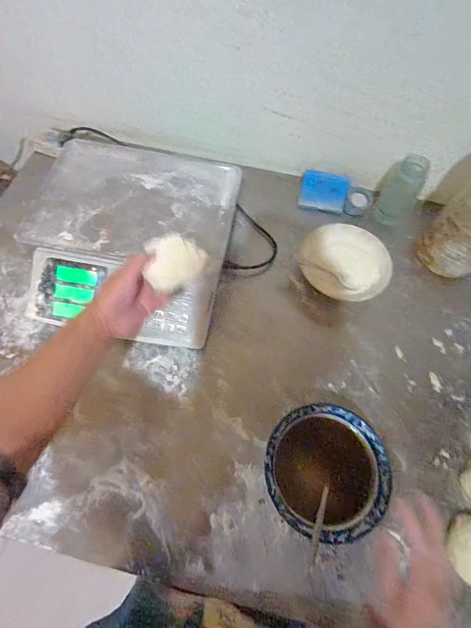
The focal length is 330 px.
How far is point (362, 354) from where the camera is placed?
579 millimetres

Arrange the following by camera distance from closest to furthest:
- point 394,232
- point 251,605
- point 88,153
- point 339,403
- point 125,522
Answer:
point 251,605
point 125,522
point 339,403
point 88,153
point 394,232

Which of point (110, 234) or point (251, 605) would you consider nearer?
point (251, 605)

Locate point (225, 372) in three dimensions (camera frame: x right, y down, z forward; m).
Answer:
(-0.017, 0.102, 0.573)

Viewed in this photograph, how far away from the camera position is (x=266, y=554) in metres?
0.453

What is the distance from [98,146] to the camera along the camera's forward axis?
628 mm

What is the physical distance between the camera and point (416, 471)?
0.508 m

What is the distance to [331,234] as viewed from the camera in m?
0.639

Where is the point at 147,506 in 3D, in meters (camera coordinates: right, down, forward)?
(-0.129, 0.284, 0.481)

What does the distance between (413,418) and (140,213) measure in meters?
0.586

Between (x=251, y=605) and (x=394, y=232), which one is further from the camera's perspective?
(x=394, y=232)

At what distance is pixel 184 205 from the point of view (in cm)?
59.2

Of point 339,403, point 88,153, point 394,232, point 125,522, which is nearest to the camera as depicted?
point 125,522

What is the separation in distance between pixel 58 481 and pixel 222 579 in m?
0.276

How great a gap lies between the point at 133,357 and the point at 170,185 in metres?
0.323

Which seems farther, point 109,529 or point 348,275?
point 348,275

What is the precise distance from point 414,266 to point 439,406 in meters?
0.278

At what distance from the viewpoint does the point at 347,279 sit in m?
0.621

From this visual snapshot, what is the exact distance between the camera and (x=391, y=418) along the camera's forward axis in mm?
545

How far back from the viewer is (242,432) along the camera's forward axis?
0.524m

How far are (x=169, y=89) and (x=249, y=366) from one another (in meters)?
0.655

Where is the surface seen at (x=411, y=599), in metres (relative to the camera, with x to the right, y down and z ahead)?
(0.241, 0.392, 0.447)

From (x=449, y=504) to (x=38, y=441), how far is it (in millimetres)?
555
